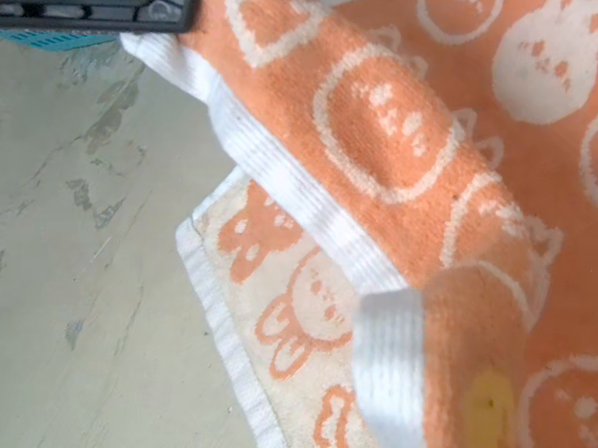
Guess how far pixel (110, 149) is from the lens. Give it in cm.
Pixel (110, 149) is at a depth of 42 cm.
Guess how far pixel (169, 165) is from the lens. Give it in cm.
Pixel (169, 165) is at a depth of 37 cm.
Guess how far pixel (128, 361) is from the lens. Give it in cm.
Pixel (128, 361) is at a depth of 34 cm.
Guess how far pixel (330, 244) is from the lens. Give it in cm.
Pixel (330, 244) is at a depth of 17 cm.
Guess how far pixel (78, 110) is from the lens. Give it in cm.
Pixel (78, 110) is at a depth of 46 cm.
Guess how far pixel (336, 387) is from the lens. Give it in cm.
Pixel (336, 387) is at a depth of 24 cm.
